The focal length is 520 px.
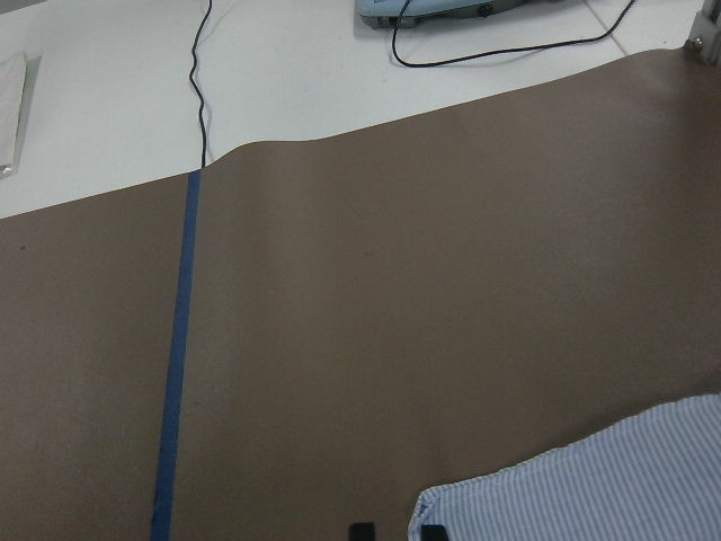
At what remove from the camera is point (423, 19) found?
64.5cm

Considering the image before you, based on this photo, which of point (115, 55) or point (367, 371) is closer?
point (367, 371)

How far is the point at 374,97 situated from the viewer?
580 mm

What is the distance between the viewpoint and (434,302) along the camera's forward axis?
0.29 m

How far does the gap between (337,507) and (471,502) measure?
0.198 feet

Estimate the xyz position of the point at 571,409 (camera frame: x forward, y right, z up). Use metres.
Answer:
(0.243, 0.098, -0.063)

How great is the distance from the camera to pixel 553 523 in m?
0.21

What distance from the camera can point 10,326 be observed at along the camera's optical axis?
0.35 metres

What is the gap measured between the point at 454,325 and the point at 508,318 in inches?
1.12

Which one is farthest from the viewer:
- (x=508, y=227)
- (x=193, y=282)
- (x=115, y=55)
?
(x=115, y=55)

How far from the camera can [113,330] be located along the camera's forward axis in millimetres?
326

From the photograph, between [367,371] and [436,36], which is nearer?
[367,371]

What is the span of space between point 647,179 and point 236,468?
28.2 centimetres

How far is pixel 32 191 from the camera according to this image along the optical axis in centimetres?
61.0

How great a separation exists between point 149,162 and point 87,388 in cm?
35.6

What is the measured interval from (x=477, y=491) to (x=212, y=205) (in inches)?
10.13

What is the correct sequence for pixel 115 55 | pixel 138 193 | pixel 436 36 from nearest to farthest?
1. pixel 138 193
2. pixel 436 36
3. pixel 115 55

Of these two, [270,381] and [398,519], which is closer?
[398,519]

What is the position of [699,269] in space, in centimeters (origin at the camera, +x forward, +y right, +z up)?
(27.0, 17.4, 0.2)

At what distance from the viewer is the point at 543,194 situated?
0.32 meters

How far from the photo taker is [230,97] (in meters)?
0.64

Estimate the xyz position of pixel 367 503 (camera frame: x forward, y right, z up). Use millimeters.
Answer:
(237, 3, -104)

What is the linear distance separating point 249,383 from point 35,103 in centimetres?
66.1
